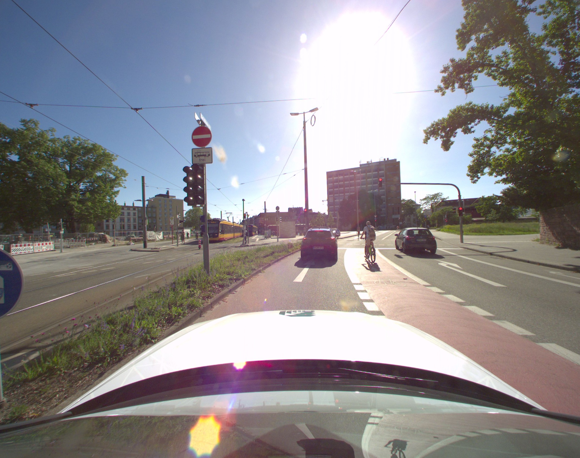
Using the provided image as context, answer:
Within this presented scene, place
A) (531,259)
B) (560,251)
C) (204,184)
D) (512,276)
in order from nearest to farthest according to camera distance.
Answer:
1. (204,184)
2. (512,276)
3. (531,259)
4. (560,251)

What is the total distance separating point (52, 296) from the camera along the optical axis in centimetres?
556

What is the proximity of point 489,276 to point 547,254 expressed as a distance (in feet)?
23.3

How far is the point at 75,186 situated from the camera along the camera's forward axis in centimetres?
4376

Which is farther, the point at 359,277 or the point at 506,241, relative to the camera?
the point at 506,241

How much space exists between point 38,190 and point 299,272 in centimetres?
4744

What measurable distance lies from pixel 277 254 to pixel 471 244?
640 inches

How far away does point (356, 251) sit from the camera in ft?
46.9

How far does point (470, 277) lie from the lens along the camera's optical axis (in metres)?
6.53

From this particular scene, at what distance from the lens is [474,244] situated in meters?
17.2

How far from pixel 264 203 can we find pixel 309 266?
3561 cm

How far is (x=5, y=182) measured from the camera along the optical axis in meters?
34.8

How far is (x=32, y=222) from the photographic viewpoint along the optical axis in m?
34.7

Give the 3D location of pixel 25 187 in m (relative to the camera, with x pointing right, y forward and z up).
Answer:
(-39.63, 32.04, 5.78)

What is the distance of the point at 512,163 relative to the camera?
15.4 m

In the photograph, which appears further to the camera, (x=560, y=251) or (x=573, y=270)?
(x=560, y=251)

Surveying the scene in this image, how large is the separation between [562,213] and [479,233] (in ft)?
53.0

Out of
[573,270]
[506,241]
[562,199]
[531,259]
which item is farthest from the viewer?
[506,241]

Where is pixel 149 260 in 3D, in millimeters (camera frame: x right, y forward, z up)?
(-8390, 12604, -1868)

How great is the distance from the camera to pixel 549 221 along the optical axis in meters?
14.4

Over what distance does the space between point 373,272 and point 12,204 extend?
55440 millimetres

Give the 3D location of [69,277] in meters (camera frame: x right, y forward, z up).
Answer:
(-8.34, 8.05, -1.82)

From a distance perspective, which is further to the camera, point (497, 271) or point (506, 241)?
point (506, 241)
